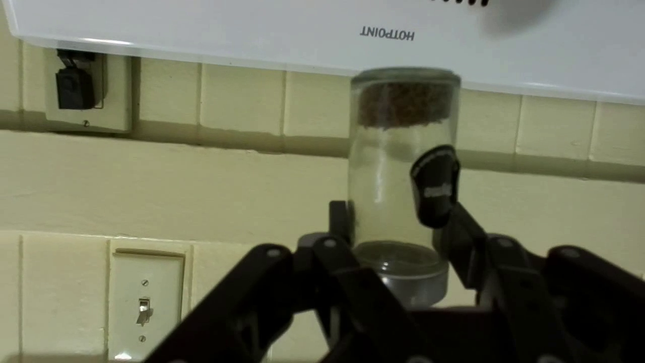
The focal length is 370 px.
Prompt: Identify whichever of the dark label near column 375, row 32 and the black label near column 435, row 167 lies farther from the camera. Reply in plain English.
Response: The dark label, it's more distant.

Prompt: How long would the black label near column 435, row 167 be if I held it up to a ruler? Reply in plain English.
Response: About 1.3in.

